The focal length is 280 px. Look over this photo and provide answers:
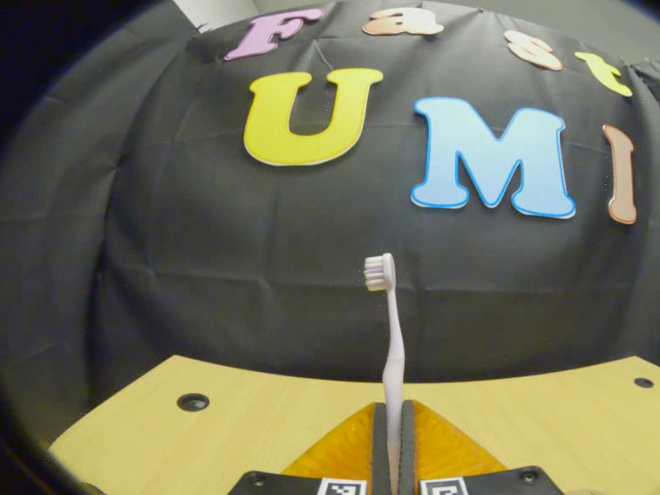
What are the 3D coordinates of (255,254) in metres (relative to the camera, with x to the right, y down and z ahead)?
(-0.153, 0.015, 0.558)

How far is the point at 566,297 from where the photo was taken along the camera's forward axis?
18.68 inches

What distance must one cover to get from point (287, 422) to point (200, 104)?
2.678ft

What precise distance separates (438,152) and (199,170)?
1.772 feet

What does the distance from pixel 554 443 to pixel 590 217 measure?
0.627m

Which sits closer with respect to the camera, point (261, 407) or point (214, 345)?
point (261, 407)

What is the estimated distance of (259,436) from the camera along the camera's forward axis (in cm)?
25.2

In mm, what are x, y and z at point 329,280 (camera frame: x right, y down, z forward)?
(-3, 72, 545)

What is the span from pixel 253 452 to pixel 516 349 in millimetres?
575

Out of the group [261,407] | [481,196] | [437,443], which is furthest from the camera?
[481,196]

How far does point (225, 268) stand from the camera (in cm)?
56.4

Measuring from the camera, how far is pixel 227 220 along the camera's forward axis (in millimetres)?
571

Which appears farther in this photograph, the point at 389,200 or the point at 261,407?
the point at 389,200

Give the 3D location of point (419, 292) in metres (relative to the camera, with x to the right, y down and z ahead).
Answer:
(0.169, 0.096, 0.502)

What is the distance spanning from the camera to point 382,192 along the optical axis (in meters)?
0.542

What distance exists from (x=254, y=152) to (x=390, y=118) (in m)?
0.312

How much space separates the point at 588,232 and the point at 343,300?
64.4 cm

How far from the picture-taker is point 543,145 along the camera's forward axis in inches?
19.22

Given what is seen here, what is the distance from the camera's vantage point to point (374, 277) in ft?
0.494

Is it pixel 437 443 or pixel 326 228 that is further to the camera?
pixel 326 228

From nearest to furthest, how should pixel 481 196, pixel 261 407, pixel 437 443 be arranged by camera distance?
1. pixel 437 443
2. pixel 261 407
3. pixel 481 196

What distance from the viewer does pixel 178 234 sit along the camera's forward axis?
1.912ft

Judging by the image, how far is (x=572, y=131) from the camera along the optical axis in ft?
1.555
